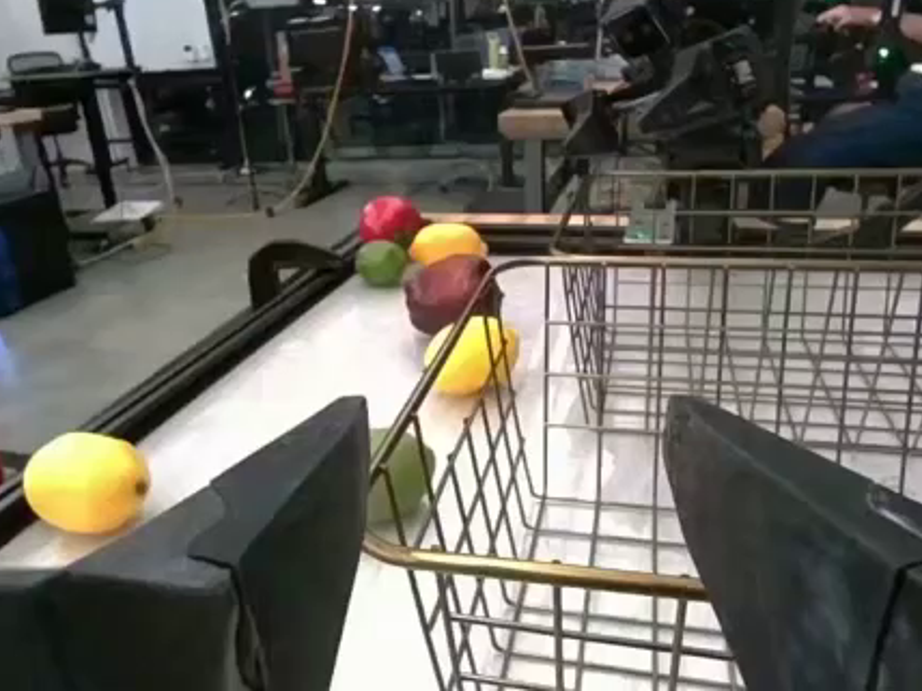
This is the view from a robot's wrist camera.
Relative to the green lime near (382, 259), the lemon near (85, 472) in camera depth is closer.
Since the lemon won't move, the green lime must go to the left in the image to meet it.
In image terms, the vertical direction the green lime must move to reach the lemon is down.
